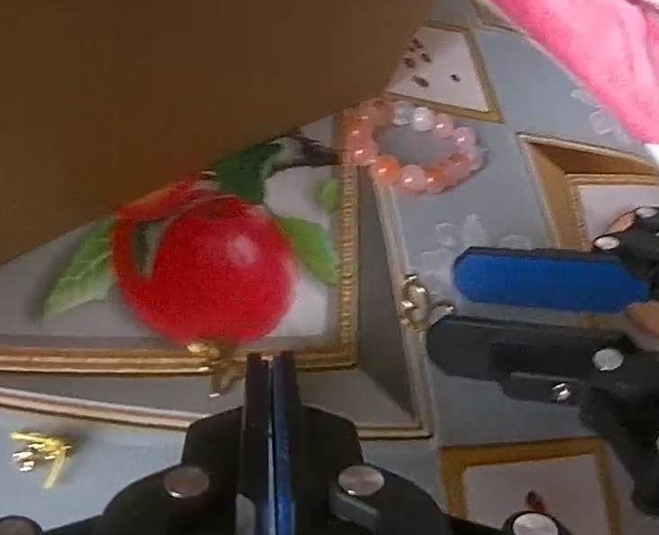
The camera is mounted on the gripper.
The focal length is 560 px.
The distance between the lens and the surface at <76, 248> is 127 mm.
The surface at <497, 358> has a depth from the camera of 130 mm.
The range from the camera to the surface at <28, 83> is 78 mm.
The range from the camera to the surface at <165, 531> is 68 mm.
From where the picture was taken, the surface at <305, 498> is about 76 mm away.
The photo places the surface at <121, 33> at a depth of 86 mm.
